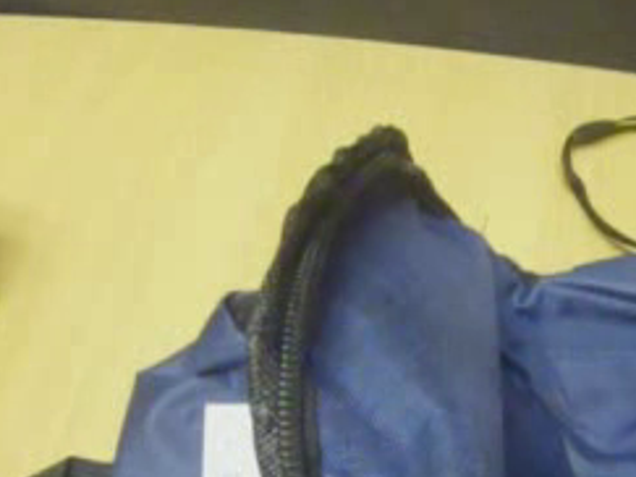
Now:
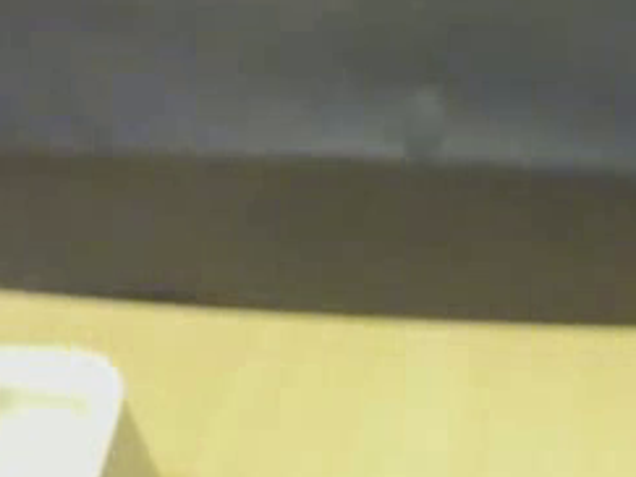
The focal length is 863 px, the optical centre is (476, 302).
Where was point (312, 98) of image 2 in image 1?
out of view
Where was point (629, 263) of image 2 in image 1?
out of view
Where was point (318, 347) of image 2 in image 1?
[156, 63]
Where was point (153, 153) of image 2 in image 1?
out of view
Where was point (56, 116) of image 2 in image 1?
out of view
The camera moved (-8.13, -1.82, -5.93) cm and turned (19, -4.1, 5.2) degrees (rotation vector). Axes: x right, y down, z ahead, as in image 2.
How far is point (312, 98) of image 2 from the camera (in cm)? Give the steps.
In image 1: out of view, so can't triangulate
Estimated depth ≈ 61.4 cm
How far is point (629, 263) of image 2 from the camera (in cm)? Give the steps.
In image 1: out of view, so can't triangulate
Estimated depth ≈ 67.4 cm
